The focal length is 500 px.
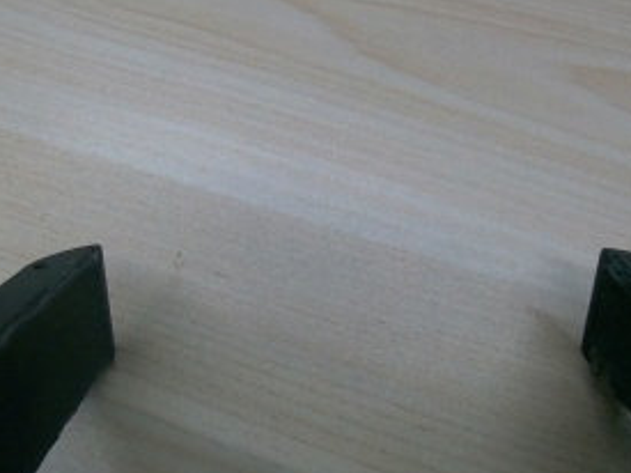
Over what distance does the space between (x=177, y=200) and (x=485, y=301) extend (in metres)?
0.071

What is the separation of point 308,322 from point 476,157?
0.190 ft

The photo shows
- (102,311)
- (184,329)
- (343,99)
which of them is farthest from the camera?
(343,99)

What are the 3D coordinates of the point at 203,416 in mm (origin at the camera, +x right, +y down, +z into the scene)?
(-21, 33, 92)

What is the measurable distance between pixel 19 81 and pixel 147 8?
1.62 inches

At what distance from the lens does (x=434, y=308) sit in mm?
104

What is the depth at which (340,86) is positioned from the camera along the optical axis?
131mm

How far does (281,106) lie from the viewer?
12.7 cm

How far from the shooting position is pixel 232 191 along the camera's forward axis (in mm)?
116

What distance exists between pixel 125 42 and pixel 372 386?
0.111 meters

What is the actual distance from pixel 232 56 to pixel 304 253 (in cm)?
6.2

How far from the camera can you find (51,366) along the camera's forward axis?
2.59 inches

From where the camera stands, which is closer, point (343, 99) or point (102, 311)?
point (102, 311)

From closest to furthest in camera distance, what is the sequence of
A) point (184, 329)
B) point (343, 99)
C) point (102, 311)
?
point (102, 311), point (184, 329), point (343, 99)

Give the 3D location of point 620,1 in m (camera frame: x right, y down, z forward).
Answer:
(0.090, -0.070, 0.148)

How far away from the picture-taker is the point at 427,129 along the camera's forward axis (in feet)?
0.410

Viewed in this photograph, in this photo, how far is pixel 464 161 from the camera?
121 mm

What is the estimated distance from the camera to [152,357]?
9.8 centimetres

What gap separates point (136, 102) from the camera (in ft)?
0.415

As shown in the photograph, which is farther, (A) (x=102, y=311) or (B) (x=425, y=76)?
(B) (x=425, y=76)

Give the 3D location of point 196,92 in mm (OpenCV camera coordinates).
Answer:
(-31, -37, 128)

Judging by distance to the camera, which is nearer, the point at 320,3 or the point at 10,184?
the point at 10,184
